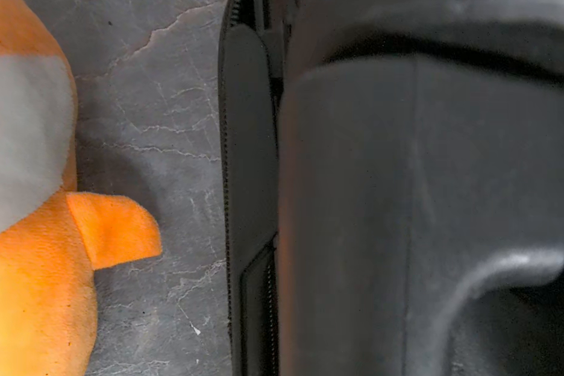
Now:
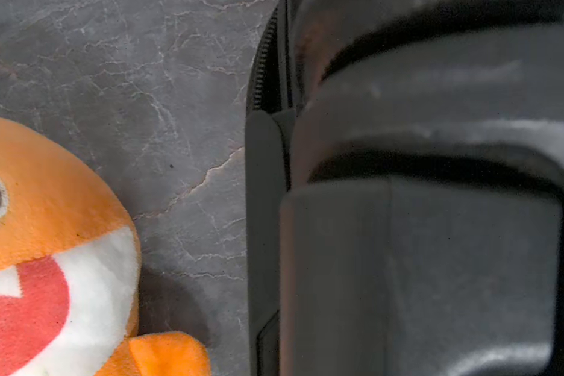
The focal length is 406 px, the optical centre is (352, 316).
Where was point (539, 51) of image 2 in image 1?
out of view
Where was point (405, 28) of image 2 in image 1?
moved
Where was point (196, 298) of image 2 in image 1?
[143, 174]
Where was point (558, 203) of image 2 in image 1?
moved
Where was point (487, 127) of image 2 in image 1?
moved
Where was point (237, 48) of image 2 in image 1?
out of view
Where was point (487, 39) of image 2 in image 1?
out of view
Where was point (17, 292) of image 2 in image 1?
out of view
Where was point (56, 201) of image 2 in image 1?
out of view
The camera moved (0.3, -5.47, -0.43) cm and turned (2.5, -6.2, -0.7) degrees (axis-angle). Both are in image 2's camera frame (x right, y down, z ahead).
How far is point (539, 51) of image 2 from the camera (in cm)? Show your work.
In image 1: out of view, so can't triangulate
Depth by eye ≈ 5.7 cm
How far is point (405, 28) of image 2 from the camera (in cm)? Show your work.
In image 1: it moved, so can't triangulate
Depth by eye ≈ 5.9 cm
